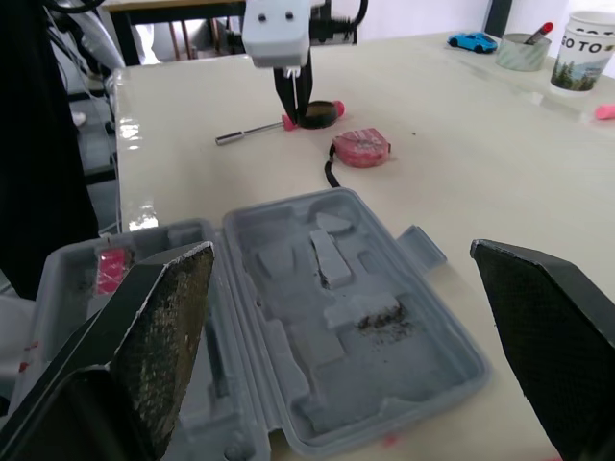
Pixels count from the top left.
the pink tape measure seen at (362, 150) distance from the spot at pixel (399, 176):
5 cm.
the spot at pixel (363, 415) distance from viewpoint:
20 cm.
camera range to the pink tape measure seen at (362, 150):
41 cm.
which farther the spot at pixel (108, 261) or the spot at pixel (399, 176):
The spot at pixel (399, 176).
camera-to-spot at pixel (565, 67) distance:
55 cm.
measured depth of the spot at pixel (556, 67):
56 cm.
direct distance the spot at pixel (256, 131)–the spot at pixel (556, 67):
46 cm.
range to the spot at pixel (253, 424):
19 cm.
